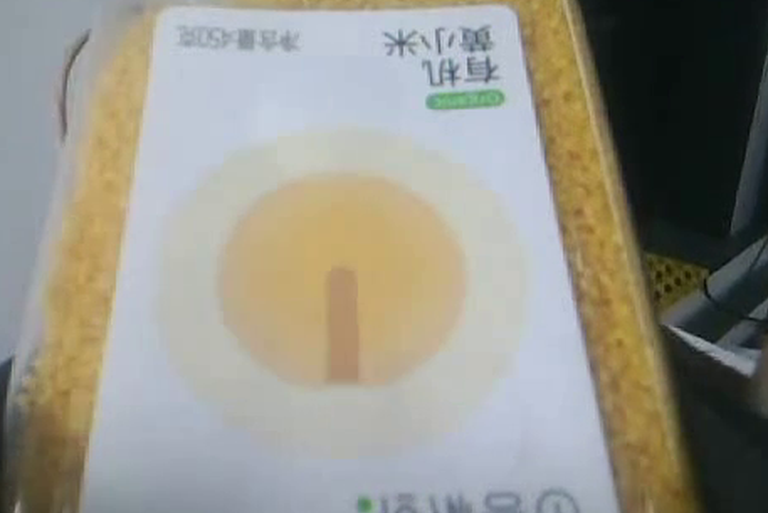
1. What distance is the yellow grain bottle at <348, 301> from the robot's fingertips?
33 millimeters
